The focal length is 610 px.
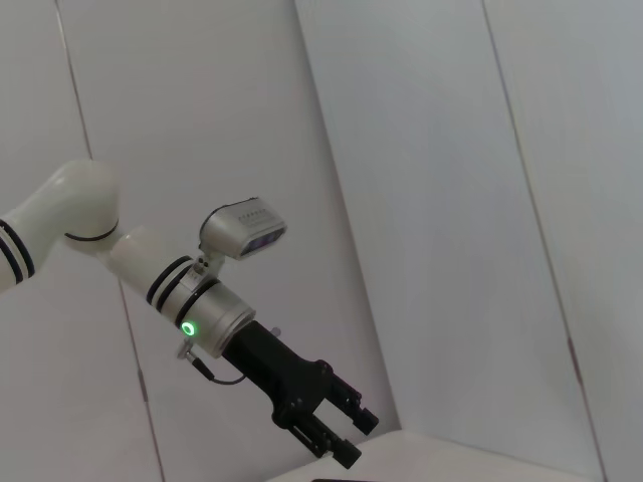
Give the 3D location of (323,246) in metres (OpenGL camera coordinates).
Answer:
(-0.008, -0.006, -0.945)

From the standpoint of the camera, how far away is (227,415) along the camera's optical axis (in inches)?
32.87

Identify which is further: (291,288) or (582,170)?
(291,288)

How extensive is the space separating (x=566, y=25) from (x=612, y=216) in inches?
6.81

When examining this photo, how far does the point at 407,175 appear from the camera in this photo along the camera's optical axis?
0.80m

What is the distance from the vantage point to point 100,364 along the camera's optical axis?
2.486ft

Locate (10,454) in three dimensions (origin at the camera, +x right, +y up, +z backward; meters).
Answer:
(-0.363, -0.242, -0.700)

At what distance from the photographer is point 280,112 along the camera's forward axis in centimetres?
92.5

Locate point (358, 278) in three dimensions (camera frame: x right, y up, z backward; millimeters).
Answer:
(48, -58, -974)

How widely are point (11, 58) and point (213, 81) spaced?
254mm

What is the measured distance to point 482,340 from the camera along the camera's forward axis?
0.74 metres

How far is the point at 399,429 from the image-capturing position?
0.98 m

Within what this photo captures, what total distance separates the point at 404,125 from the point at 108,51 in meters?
0.39

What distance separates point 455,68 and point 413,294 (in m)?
0.32

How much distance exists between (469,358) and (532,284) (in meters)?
0.17

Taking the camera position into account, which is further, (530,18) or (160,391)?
(160,391)

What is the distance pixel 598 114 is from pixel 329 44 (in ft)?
1.57

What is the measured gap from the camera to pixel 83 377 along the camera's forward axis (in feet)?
2.45

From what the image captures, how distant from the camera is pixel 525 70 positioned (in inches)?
23.25

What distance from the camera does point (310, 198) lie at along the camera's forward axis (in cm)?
94.0
